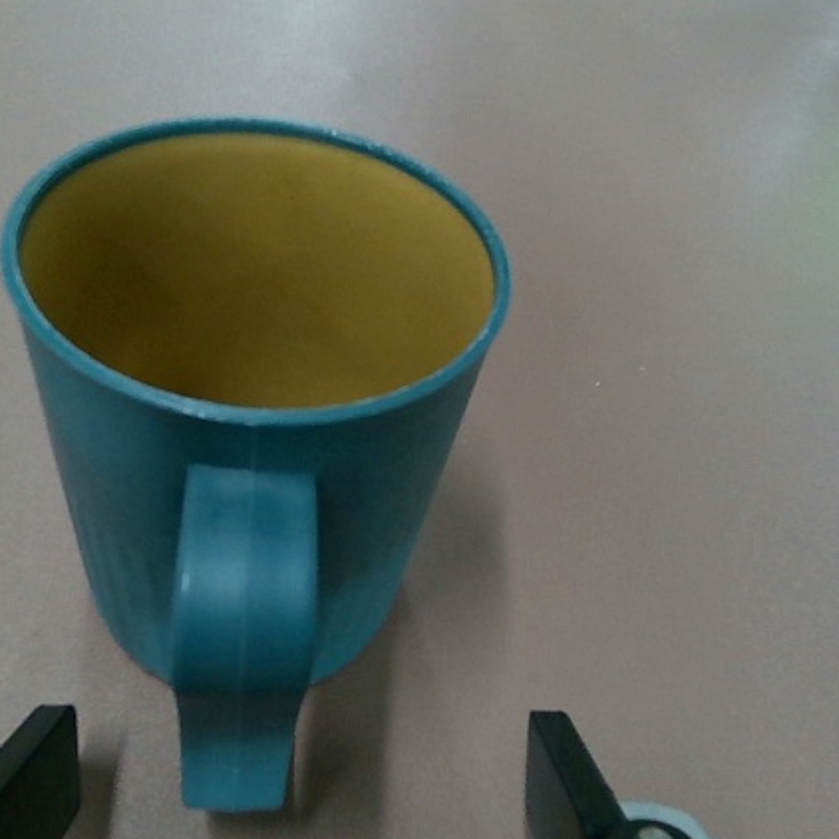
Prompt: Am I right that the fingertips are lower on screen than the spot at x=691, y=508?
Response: yes

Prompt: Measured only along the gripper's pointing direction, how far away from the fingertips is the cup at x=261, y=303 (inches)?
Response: approx. 0.5 in

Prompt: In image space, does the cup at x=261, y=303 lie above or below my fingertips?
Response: above

